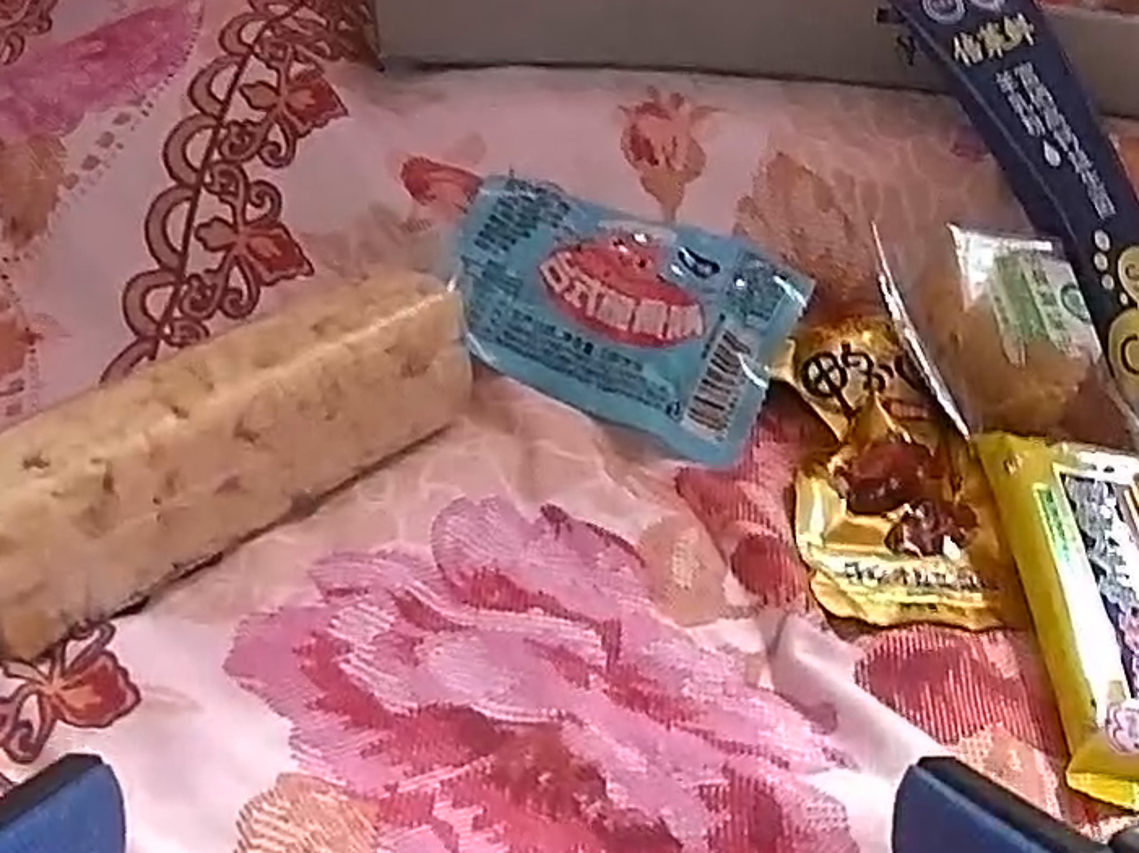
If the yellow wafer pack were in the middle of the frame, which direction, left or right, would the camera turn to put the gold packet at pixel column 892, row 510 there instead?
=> left
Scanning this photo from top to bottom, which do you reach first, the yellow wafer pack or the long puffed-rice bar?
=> the long puffed-rice bar
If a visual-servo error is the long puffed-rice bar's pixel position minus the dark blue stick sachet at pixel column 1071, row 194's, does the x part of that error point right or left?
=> left
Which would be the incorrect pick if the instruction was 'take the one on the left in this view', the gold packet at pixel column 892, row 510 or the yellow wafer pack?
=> the yellow wafer pack
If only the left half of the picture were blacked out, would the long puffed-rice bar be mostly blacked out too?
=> yes
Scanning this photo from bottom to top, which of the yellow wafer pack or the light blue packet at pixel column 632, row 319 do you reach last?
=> the light blue packet
